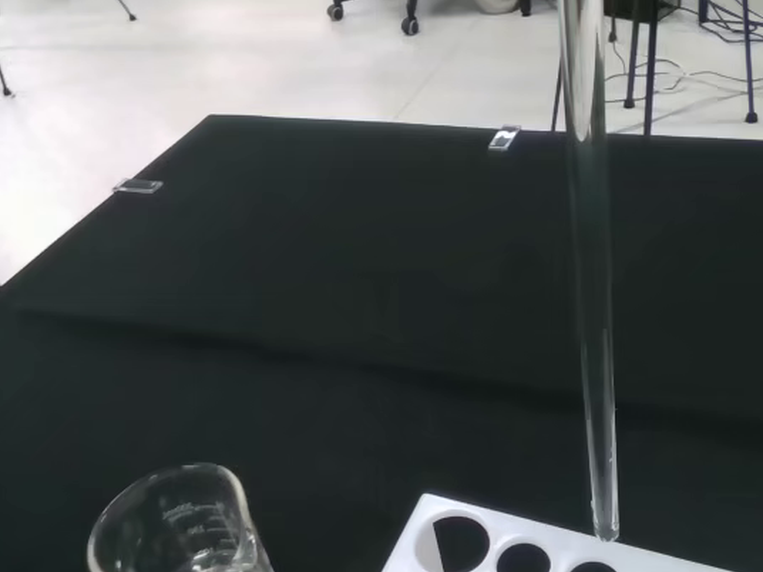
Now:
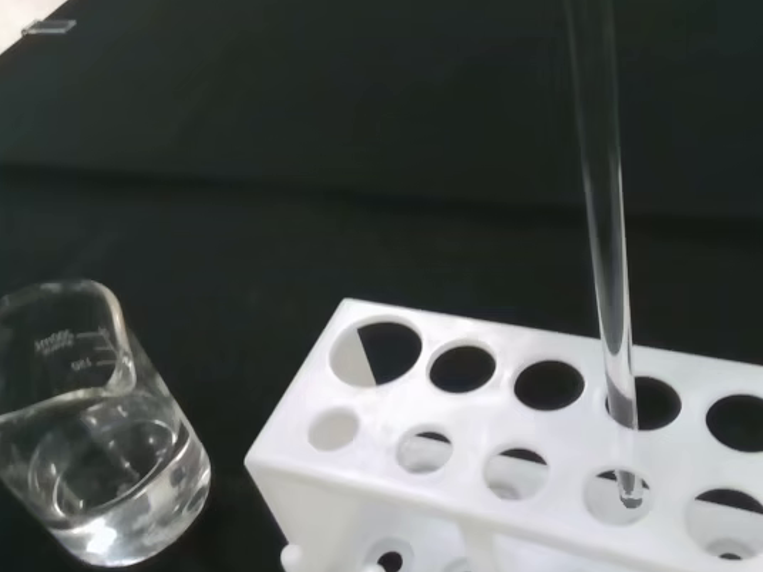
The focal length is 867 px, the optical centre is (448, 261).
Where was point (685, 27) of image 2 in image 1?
[699, 229]
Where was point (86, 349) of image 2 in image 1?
[201, 518]
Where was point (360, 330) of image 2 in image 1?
[436, 523]
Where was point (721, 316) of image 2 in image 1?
[729, 508]
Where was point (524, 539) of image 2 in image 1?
out of view
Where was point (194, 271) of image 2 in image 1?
[273, 433]
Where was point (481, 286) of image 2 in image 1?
[523, 465]
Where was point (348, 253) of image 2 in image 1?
[406, 425]
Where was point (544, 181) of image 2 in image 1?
[577, 367]
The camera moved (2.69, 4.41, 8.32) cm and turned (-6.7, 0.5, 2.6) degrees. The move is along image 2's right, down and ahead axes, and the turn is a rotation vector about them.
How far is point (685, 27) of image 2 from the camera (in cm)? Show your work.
Match in image 1: (699, 229)
Lens distortion: small
With the camera's turn undone = (699, 229) rotated by (6.7, -0.5, -2.6) degrees = (690, 115)
Disparity in y = 115 - 27 = 88 px
Pixels from centre = 115 - 261 = -146 px
Depth = (focal length * move down - pixels from centre * move ahead) / disparity = (867 * 4.41 - (-146) * 8.32) / 88 = (3823.47 - (-1214.72)) / 88 = 5038.19 / 88 = 57.3 cm
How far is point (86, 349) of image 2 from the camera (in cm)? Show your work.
Match in image 1: (201, 518)
Lens distortion: small
With the camera's turn undone = (201, 518) rotated by (6.7, -0.5, -2.6) degrees = (209, 422)
Disparity in x = 209 - 86 = 123 px
Pixels from centre = 209 - 448 = -239 px
Depth = (focal length * move right - pixels from centre * move ahead) / disparity = (867 * 2.69 - (-239) * 8.32) / 123 = (2332.23 - (-1988.48)) / 123 = 4320.71 / 123 = 35.1 cm
